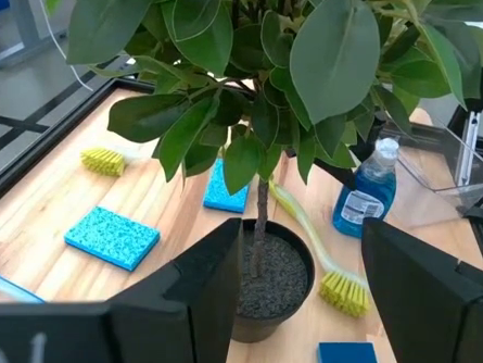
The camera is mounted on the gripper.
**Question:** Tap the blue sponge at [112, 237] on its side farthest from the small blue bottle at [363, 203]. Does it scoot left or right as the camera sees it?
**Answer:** Right

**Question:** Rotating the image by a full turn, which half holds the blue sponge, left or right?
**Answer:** Left

